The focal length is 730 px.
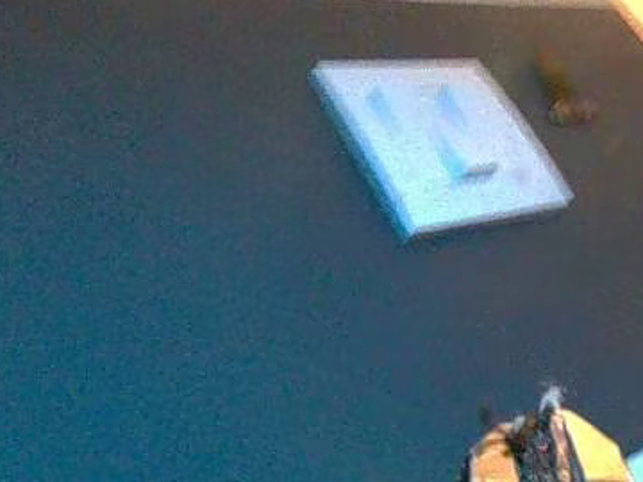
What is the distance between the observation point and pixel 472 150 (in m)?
0.368

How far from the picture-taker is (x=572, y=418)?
9.6 cm

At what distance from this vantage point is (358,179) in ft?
1.083

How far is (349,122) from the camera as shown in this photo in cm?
34.3

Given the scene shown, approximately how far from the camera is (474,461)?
0.093 m

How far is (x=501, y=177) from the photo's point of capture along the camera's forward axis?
36.6 centimetres

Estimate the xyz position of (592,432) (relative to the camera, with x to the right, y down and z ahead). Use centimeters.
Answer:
(3.7, 2.6, 9.3)

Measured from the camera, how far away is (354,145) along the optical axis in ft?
1.111

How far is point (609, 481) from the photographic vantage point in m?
0.083

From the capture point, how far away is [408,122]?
14.14 inches
